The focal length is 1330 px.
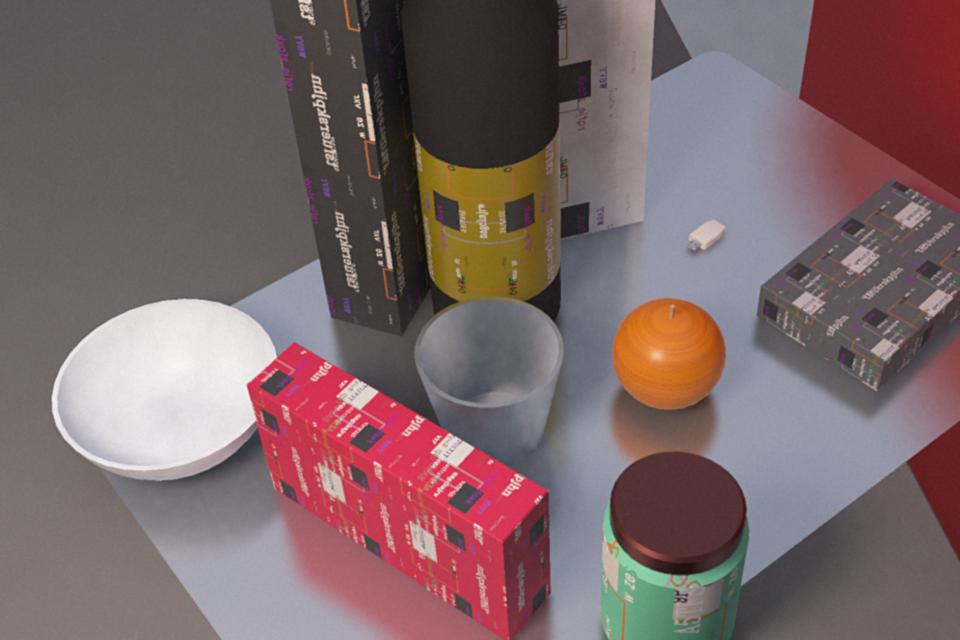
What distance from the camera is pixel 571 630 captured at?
0.735 m

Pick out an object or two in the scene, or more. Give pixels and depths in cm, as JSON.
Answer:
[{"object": "cup", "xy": [491, 370], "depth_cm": 84.0}, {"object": "bowl", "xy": [162, 389], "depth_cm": 86.5}]

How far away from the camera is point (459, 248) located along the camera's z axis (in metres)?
0.822

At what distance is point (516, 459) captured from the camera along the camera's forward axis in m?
0.810

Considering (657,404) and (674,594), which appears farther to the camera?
(657,404)

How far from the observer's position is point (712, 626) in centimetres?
68.2

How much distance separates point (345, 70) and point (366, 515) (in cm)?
24.9

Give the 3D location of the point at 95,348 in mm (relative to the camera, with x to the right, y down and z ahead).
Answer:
(-244, 18, 846)

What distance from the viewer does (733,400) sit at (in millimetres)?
841

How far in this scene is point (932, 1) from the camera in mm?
1349

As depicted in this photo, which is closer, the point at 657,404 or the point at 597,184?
the point at 657,404

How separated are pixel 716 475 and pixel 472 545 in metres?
0.129

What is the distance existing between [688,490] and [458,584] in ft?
0.473

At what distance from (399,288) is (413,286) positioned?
2.5 centimetres

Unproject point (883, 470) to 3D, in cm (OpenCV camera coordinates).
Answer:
(24.2, 9.0, 79.9)

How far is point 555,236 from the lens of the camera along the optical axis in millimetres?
844

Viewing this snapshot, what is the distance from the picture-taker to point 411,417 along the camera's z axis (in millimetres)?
717

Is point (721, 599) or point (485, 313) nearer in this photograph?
point (721, 599)
